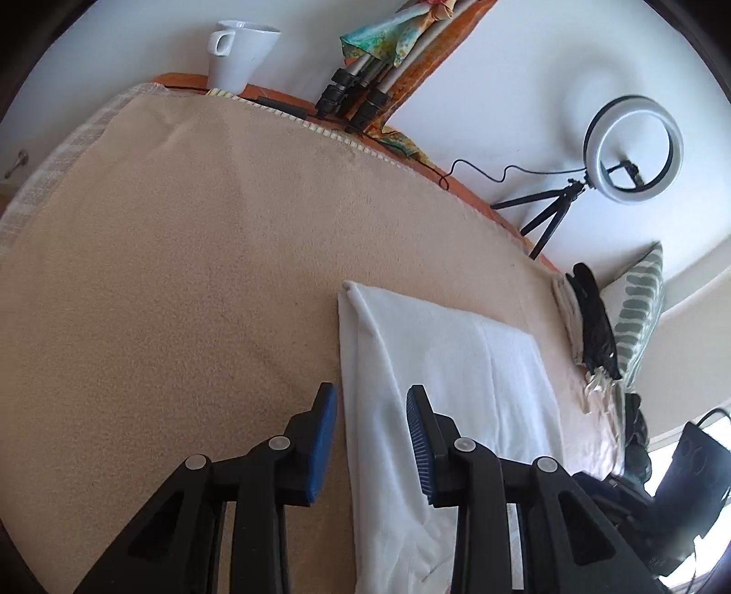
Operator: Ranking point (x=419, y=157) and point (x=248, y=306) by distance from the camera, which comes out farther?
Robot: Point (x=419, y=157).
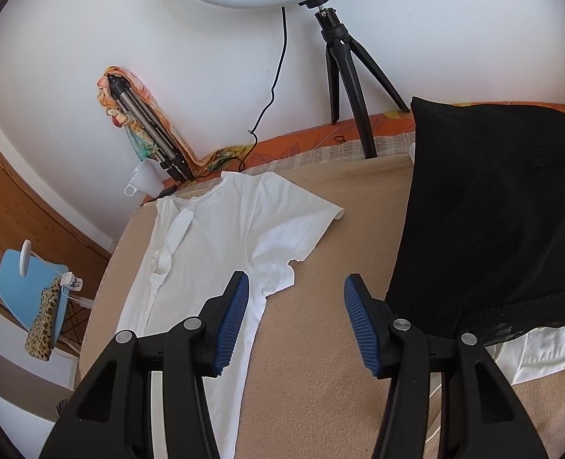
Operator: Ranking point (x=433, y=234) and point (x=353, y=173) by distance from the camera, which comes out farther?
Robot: Point (x=353, y=173).
